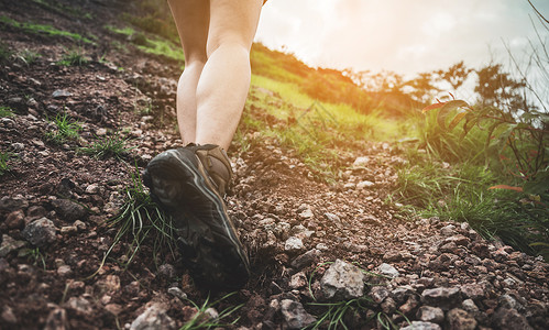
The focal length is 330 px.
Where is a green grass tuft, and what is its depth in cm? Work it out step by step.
Pixel: (108, 147)
Edge pixels: (78, 151), (130, 147)
Size in pixels = √((130 − 78)² + (151 − 147)²) = 52 px
Physical size ≈ 14.2 cm
Distance from the camera = focal length × physical size ÷ size in pixels = 330 × 14.2 ÷ 52 = 90.1 cm
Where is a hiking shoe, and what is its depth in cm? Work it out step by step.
Pixel: (200, 211)
Edge pixels: (176, 149), (228, 286)
Size in pixels = √((228 − 176)² + (286 − 149)²) = 147 px
Physical size ≈ 25.7 cm
Distance from the camera = focal length × physical size ÷ size in pixels = 330 × 25.7 ÷ 147 = 57.7 cm
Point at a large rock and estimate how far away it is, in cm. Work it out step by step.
Pixel: (342, 281)
Edge pixels: (320, 282), (363, 281)
Size in pixels = √((363 − 320)² + (282 − 281)²) = 43 px
Physical size ≈ 8.0 cm
Distance from the camera = focal length × physical size ÷ size in pixels = 330 × 8.0 ÷ 43 = 61.4 cm
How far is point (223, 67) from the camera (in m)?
0.713
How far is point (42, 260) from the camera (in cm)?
53.0
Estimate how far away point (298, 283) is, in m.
0.646
